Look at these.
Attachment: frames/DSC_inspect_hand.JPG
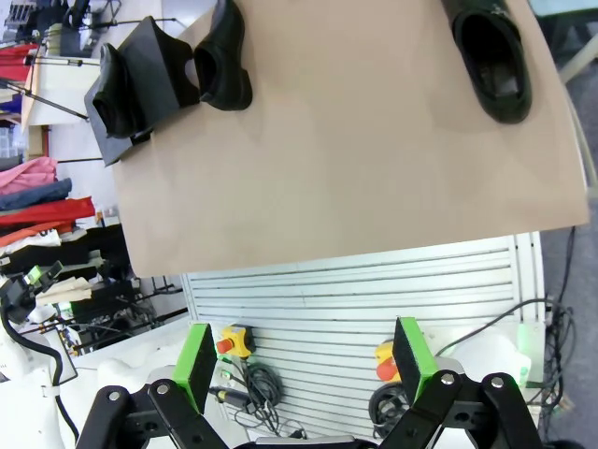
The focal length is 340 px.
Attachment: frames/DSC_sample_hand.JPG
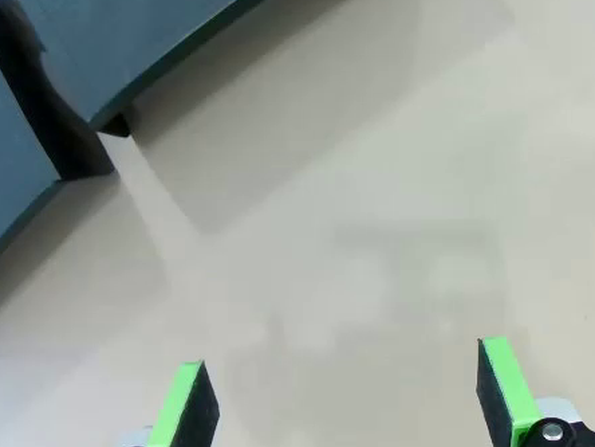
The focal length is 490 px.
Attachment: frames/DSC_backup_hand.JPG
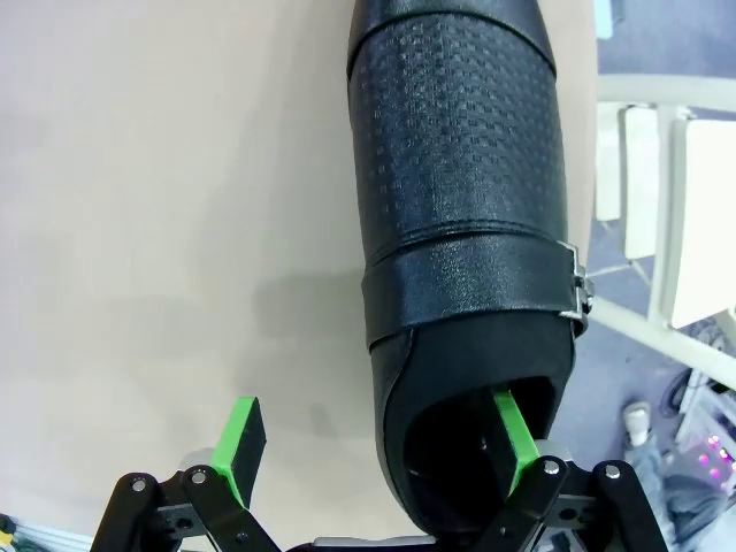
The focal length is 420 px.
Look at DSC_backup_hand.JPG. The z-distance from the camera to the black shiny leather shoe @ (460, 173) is 11.6 cm.
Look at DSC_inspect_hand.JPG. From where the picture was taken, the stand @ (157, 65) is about 65.0 cm away.
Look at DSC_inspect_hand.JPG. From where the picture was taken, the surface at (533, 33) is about 31.4 cm away.
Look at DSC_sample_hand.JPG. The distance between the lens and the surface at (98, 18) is 21.3 cm.
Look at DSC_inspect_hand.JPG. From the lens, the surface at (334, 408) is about 80.8 cm away.
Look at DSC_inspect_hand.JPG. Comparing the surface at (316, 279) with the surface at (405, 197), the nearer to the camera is the surface at (405, 197).
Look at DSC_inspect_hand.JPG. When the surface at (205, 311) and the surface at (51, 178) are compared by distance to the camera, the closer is the surface at (205, 311).
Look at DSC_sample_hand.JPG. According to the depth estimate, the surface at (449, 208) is 23.7 cm from the camera.
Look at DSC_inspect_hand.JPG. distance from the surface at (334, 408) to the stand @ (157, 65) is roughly 94.1 cm
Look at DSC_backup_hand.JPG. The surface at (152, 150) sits 16.6 cm from the camera.
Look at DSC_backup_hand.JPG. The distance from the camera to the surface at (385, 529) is 28.4 cm.
